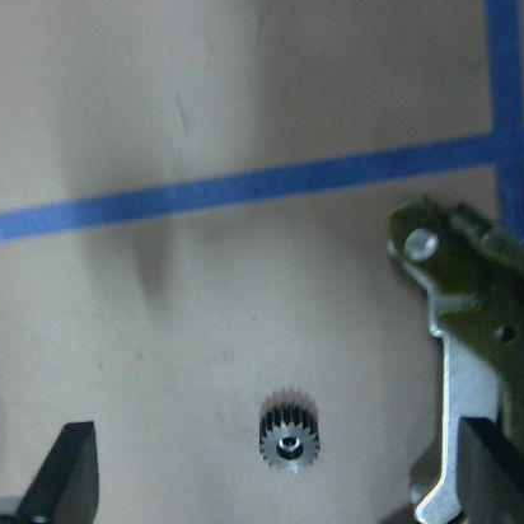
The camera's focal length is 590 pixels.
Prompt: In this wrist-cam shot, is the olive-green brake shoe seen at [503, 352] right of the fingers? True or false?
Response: True.

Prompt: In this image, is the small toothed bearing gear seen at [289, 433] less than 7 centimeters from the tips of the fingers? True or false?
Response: True.

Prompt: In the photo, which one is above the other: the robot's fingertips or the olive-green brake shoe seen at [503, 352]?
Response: The olive-green brake shoe seen at [503, 352].

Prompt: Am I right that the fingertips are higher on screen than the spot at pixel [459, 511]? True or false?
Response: True.

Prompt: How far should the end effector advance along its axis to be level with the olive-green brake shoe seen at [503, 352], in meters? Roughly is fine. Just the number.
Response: 0.03

